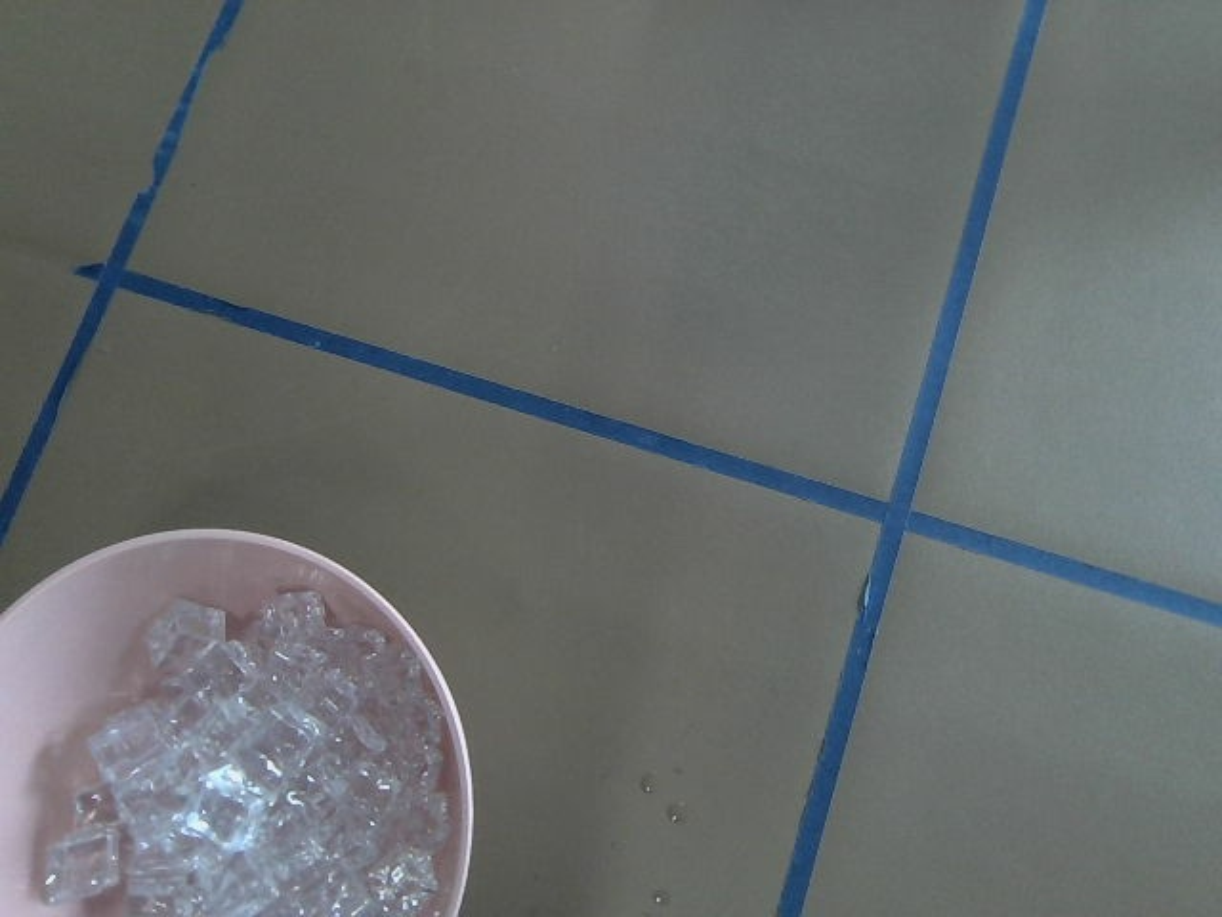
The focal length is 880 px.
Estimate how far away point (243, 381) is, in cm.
43.1
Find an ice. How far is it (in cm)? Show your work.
Pixel: (83, 864)
Edge pixels: (48, 864), (119, 864)
Size in pixels = 119 − 48 = 71 px
Physical size ≈ 2.9 cm
Depth = focal length × physical size / size in pixels = 880 × 2.9 / 71 = 35.9 cm
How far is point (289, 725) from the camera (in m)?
0.358
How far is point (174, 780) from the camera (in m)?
0.348
